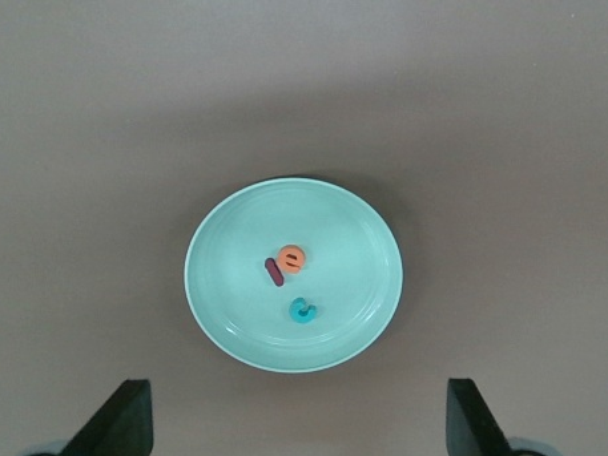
Prompt: Check which of the spot at pixel (595, 402) and the spot at pixel (52, 217) is farther from the camera.
Response: the spot at pixel (595, 402)

Prompt: How far is it from the spot at pixel (41, 306) over to the spot at pixel (164, 410)?
Response: about 6.4 inches

Prompt: The spot at pixel (41, 306) — depth?
Response: about 20.1 inches

Prompt: i need the depth for the spot at pixel (386, 255)
Response: about 18.6 inches

Prompt: Please identify which of the spot at pixel (164, 410) and the spot at pixel (88, 431) is nearest the camera.
Response: the spot at pixel (88, 431)

Prompt: distance the spot at pixel (306, 77) and the spot at pixel (52, 217)
Response: about 10.3 inches

Prompt: Camera-to-spot at pixel (306, 77) range?
Response: about 17.0 inches

